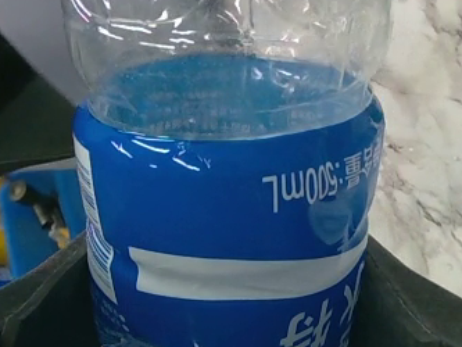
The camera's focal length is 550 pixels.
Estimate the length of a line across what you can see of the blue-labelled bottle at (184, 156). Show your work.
Actual span ≈ 5.4 cm
Opposite edges: (78, 156), (380, 156)
Span in pixels = 380 - 78 = 302 px
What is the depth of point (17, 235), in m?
0.746
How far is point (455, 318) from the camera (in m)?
0.079
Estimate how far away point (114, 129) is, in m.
0.089
